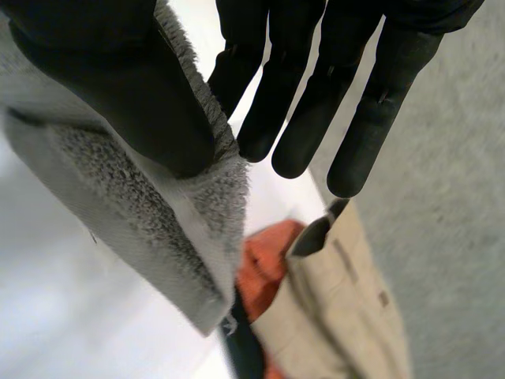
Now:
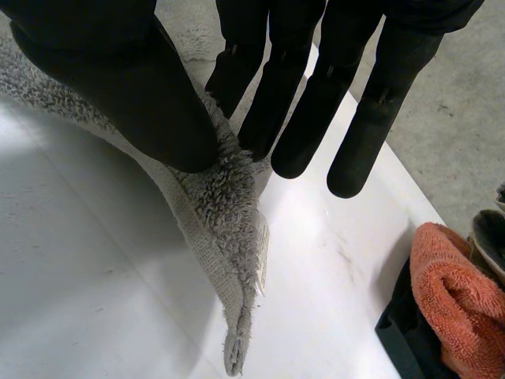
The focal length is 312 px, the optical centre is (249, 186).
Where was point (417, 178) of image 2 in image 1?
[319, 185]
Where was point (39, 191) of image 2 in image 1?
out of view
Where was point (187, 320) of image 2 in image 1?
[44, 236]
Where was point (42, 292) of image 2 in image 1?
out of view
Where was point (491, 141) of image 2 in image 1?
[375, 167]
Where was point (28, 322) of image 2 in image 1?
out of view
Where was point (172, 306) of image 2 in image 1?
[35, 225]
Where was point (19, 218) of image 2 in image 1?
out of view
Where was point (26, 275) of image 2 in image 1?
out of view
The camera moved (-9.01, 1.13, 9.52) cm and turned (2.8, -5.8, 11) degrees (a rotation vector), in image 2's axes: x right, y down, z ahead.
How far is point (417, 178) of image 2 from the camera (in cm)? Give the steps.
In image 1: (319, 185)
Lens distortion: small
Corrected for the turn = (319, 185) rotated by (-2.8, 5.8, -11) degrees = (353, 184)
Parallax in x = 353 − 417 = -64 px
Pixels from centre = 353 − 249 = 104 px
Depth = (focal length × move right − pixels from centre × move ahead) / parallax = (312 × (-9.01) − 104 × 9.52) / (-64) = (-2811.12 − 990.08) / (-64) = -3801.2 / (-64) = 59.4 cm
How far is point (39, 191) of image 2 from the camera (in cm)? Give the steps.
In image 1: out of view, so can't triangulate
Depth by eye ≈ 13.2 cm
